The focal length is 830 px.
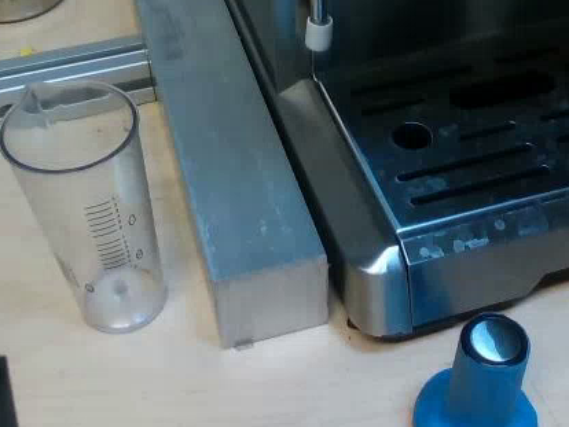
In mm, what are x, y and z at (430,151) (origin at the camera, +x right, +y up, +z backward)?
(68, 29, -387)

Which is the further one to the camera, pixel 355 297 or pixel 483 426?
pixel 355 297

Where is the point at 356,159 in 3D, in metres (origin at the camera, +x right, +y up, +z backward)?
(0.034, 0.025, -0.386)

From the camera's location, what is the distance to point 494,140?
39.1 cm

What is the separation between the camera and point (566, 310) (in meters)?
0.392

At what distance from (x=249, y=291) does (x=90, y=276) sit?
0.069 metres

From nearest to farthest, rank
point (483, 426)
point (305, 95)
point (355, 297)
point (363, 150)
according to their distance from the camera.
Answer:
1. point (483, 426)
2. point (355, 297)
3. point (363, 150)
4. point (305, 95)

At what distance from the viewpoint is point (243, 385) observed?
0.373m

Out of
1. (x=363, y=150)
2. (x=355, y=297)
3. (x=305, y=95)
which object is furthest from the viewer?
(x=305, y=95)

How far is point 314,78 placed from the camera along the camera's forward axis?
0.425 meters

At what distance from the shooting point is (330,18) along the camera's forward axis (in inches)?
15.70

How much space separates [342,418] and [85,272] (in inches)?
5.00

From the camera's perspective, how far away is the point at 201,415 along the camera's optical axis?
1.195 ft

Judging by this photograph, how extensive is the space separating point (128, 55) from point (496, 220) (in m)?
0.245

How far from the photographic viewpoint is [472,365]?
30.0 cm

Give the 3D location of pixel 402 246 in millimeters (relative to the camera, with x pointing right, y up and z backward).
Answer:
(50, -14, -352)

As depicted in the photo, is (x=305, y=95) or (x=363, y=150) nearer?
(x=363, y=150)

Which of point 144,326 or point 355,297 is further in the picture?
point 144,326

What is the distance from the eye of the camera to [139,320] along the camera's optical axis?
39.2 centimetres

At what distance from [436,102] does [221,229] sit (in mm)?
128

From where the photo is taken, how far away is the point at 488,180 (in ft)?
1.226

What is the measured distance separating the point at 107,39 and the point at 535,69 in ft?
0.909

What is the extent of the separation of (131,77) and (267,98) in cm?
10.1
